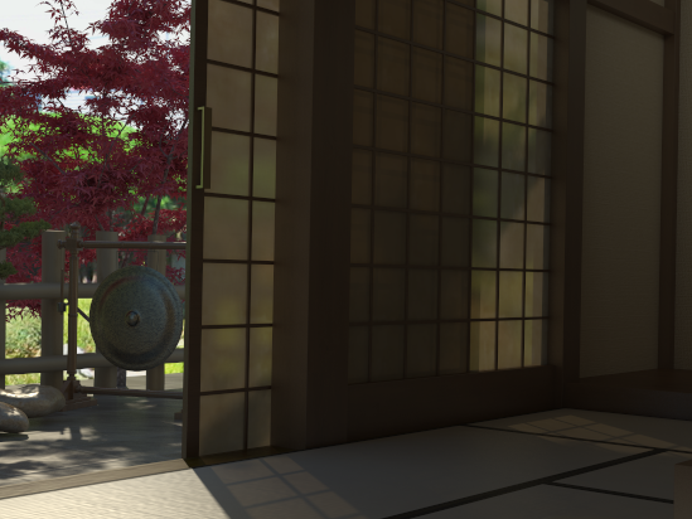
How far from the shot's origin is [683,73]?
7030 mm

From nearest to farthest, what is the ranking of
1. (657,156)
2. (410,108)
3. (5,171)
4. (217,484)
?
(217,484)
(410,108)
(5,171)
(657,156)

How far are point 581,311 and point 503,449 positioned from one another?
1.99m

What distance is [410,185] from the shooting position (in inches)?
197

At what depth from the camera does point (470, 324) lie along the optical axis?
17.7 ft

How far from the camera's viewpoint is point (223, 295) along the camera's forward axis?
428cm

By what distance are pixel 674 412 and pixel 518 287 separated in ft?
3.23

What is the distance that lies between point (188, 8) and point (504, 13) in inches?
130

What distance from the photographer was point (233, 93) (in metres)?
4.31

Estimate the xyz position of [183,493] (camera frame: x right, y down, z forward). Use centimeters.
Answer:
(-50, 71, 341)

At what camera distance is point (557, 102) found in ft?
19.6

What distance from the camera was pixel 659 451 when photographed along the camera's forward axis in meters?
4.44

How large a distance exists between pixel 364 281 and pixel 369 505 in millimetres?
1617

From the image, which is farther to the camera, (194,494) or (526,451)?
(526,451)

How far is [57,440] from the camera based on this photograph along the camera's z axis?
5125mm

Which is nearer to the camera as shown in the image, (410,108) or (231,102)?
(231,102)

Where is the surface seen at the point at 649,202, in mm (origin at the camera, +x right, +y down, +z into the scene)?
(1873, -353, 6902)

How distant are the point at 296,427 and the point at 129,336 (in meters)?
2.10

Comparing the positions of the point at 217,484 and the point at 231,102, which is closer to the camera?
the point at 217,484

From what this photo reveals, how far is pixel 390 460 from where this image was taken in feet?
13.4

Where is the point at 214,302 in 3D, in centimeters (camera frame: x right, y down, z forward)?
(-50, 17, 424)

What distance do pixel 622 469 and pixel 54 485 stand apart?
197 centimetres

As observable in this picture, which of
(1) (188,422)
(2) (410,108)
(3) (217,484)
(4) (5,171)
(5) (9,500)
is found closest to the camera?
(5) (9,500)
